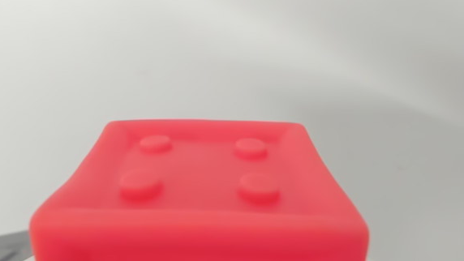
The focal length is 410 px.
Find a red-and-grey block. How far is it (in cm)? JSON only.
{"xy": [183, 218], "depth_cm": 6.8}
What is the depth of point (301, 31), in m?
0.202
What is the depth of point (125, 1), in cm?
19.8
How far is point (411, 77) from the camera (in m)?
0.208
